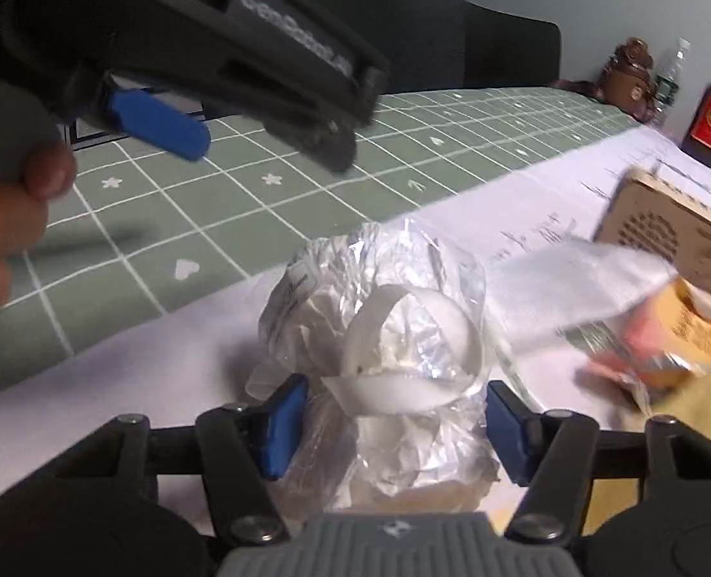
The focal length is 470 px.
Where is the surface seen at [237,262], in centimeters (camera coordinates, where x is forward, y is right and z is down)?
(24.2, -6.0, -1.3)

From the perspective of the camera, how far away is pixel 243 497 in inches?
2.60

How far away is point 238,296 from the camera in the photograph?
0.733 feet

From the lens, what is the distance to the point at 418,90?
0.592 m

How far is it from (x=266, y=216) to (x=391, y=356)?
0.182 metres

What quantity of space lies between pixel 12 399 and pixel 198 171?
0.654 ft

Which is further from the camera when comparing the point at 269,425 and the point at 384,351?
the point at 384,351

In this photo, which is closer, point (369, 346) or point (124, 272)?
point (369, 346)

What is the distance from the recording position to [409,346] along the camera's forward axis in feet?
0.399

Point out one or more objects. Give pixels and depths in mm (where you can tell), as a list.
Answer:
- crumpled clear plastic bag (381, 329)
- orange snack packet (674, 339): 208 mm

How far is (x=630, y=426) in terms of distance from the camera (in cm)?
19.8

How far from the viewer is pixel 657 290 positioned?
0.236 m

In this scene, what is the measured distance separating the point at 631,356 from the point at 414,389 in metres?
0.152

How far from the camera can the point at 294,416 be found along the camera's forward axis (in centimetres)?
11.4

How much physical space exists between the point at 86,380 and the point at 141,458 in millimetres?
118

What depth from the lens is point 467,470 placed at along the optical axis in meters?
0.111

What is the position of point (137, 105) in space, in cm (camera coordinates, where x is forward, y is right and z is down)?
(16.6, -8.7, -7.0)

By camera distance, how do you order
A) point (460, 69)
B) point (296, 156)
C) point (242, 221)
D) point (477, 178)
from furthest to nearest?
point (460, 69)
point (477, 178)
point (296, 156)
point (242, 221)
